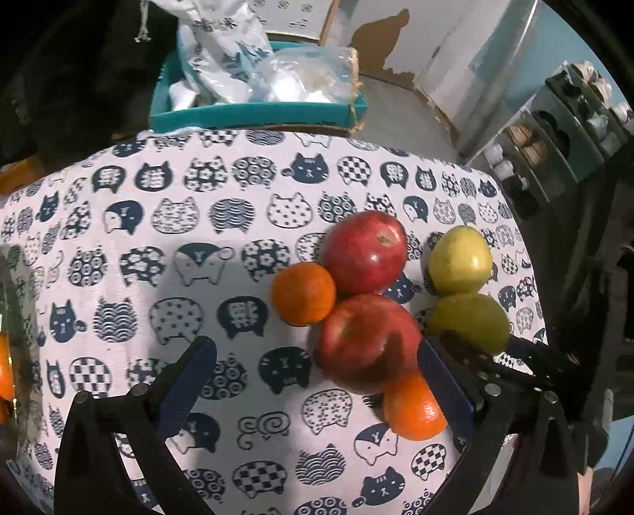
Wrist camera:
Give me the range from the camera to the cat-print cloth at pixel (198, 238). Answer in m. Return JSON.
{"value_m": 0.183}
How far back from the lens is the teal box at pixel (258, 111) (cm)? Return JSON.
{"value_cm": 29.0}
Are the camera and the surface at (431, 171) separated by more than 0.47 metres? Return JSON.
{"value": false}
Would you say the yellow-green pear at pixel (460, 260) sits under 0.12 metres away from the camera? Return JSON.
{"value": false}
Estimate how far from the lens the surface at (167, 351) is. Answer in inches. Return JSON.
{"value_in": 5.7}
